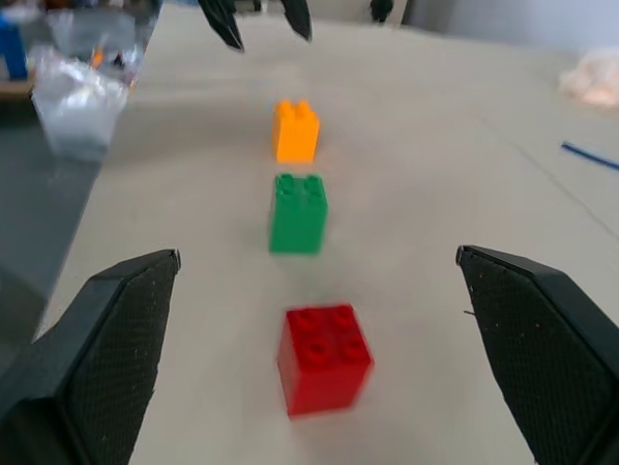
Please tell me the depth of the red cube seen at <324, 359> as seen from the camera. Give it in cm. That's 16 cm.
What's the range from the camera to the orange-yellow cube seen at <295, 131>, in cm? Looks like 32 cm.
Has the green cube seen at <297, 213> got more than 10 cm of space between it and the camera? (Y/N) Y
How far from the camera would you say the point at <511, 136> is, in cm? About 45 cm from the camera.
